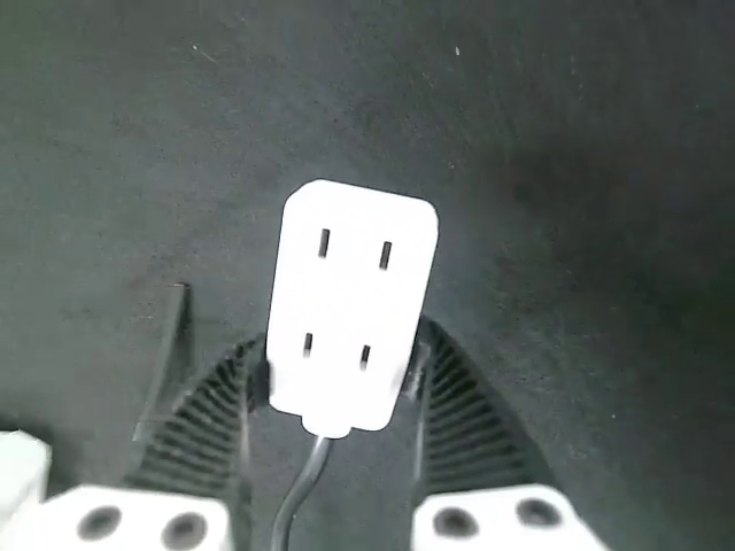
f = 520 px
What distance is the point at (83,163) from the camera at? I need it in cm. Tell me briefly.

Roughly 19.4 centimeters.

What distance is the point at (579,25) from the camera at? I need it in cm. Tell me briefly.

Roughly 14.3 centimeters.

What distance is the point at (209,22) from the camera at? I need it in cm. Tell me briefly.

Roughly 17.1 centimeters.

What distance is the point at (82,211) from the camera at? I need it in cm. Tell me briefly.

Roughly 19.9 centimeters.

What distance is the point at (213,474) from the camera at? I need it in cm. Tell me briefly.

Roughly 8.4 centimeters.

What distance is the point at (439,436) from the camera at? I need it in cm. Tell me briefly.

Roughly 9.3 centimeters.

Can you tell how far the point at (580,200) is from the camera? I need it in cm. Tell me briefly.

The depth is 15.1 centimeters.

